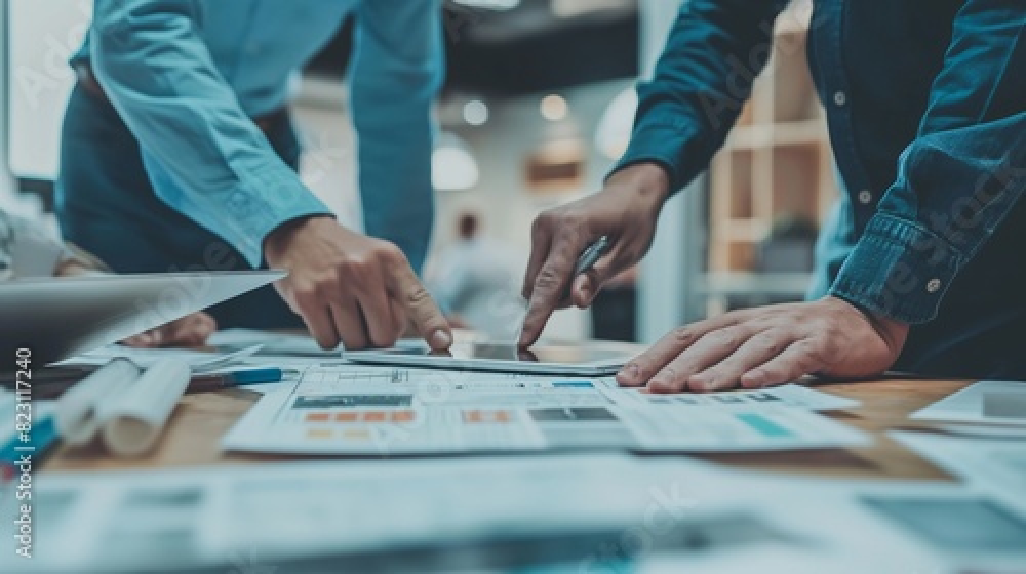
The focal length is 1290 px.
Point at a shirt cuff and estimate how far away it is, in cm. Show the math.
Pixel: (897, 271)
Edges: (838, 275), (963, 263)
Size in pixels = √((963 − 838)² + (275 − 263)²) = 126 px
True size ≈ 9.2 cm
Depth = focal length × true size ÷ size in pixels = 1290 × 9.2 ÷ 126 = 94.2 cm
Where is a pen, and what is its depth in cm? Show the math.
Pixel: (581, 265)
Edges: (518, 341), (608, 236)
Size in pixels = √((608 − 518)² + (341 − 236)²) = 138 px
True size ≈ 12.3 cm
Depth = focal length × true size ÷ size in pixels = 1290 × 12.3 ÷ 138 = 115.0 cm
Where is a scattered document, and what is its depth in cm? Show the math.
Pixel: (520, 415)
Edges: (249, 415), (864, 439)
Size in pixels = √((864 − 249)² + (439 − 415)²) = 615 px
True size ≈ 35.8 cm
Depth = focal length × true size ÷ size in pixels = 1290 × 35.8 ÷ 615 = 75.1 cm
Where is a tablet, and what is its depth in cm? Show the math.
Pixel: (509, 357)
Edges: (343, 355), (641, 351)
Size in pixels = √((641 − 343)² + (355 − 351)²) = 298 px
True size ≈ 23.5 cm
Depth = focal length × true size ÷ size in pixels = 1290 × 23.5 ÷ 298 = 101.7 cm
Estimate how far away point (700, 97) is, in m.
1.287
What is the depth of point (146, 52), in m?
1.161
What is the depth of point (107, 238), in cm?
148.9
